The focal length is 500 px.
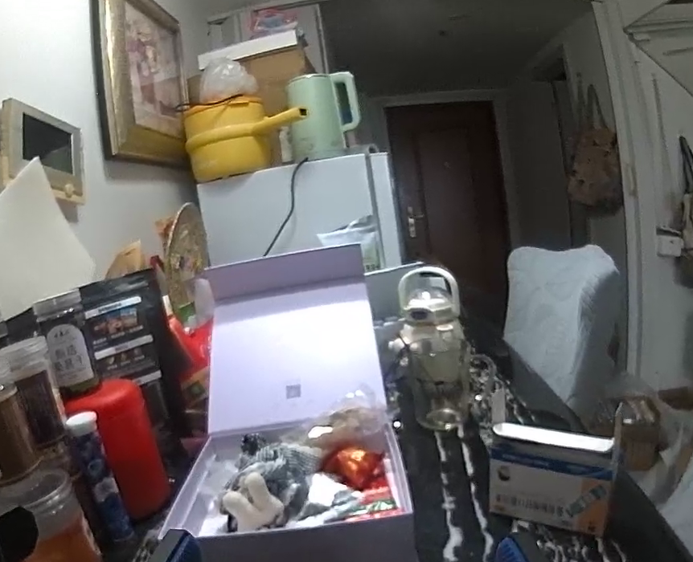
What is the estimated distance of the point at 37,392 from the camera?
1.340 feet

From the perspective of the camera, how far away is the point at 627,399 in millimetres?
1760

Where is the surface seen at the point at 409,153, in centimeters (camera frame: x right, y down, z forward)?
(51.6, -108.7, 406.5)

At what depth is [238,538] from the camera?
0.354m

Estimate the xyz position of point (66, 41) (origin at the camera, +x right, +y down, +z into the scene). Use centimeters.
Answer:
(-55.0, -52.7, 81.2)

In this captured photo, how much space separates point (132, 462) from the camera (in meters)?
0.487

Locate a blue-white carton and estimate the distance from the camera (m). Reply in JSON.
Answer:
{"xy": [553, 482], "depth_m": 0.381}

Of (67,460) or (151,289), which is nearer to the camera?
(67,460)

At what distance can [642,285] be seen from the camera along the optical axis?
6.199 ft

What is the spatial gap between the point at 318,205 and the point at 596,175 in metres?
1.585

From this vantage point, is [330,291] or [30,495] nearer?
[30,495]

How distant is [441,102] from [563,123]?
1232 millimetres

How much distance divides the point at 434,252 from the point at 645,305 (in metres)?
2.313

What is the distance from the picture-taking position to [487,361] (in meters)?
0.893

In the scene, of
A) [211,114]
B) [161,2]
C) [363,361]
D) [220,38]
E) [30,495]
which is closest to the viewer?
[30,495]

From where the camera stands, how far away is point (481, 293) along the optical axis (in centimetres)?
410.0

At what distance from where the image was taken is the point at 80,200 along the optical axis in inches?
32.09

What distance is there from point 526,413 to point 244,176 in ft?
3.097

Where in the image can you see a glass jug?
(432, 370)
